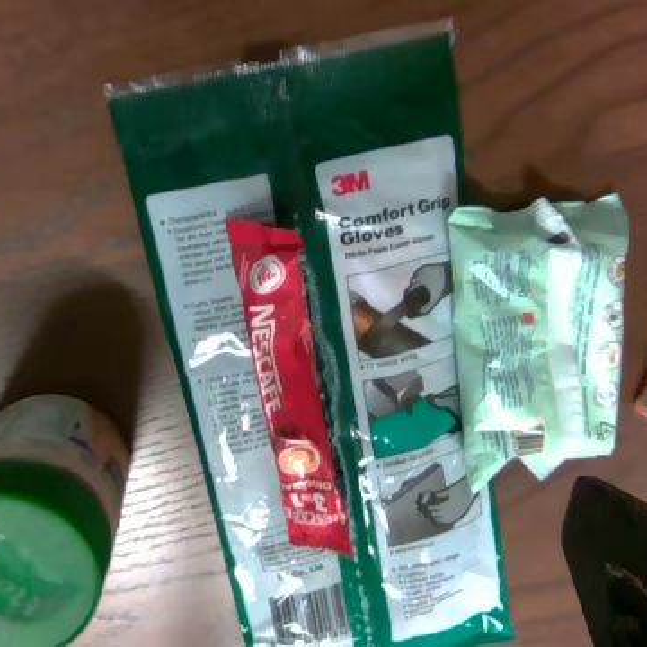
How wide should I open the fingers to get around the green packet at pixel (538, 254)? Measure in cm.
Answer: Something like 7.1cm.
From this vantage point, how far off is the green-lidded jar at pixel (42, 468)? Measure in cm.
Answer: Looks like 19.4cm.
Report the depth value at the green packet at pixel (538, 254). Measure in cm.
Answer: That's 23.9cm.
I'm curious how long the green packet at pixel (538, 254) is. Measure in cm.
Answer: I'd put the green packet at pixel (538, 254) at 11.7cm.
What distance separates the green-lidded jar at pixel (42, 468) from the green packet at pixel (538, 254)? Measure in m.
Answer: Roughly 0.207m in a straight line.
